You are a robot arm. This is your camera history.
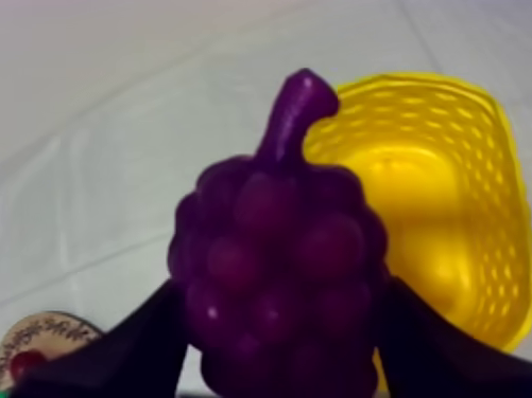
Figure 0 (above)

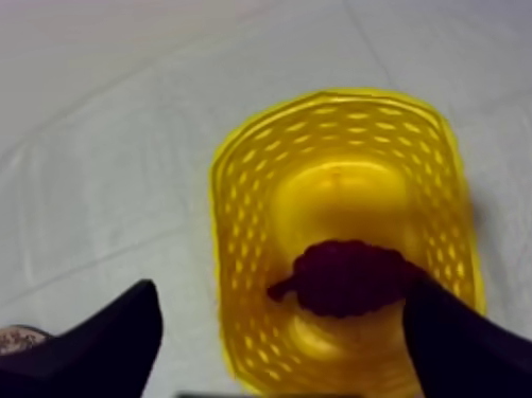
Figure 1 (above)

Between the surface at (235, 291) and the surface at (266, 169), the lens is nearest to the surface at (235, 291).
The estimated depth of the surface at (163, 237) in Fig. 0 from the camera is 0.423m.
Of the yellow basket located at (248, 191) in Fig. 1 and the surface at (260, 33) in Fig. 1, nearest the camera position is the yellow basket located at (248, 191) in Fig. 1.
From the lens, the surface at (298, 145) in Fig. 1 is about 0.350m away.
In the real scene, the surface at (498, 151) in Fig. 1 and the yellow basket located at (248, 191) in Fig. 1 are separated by 0.237m, point to point.
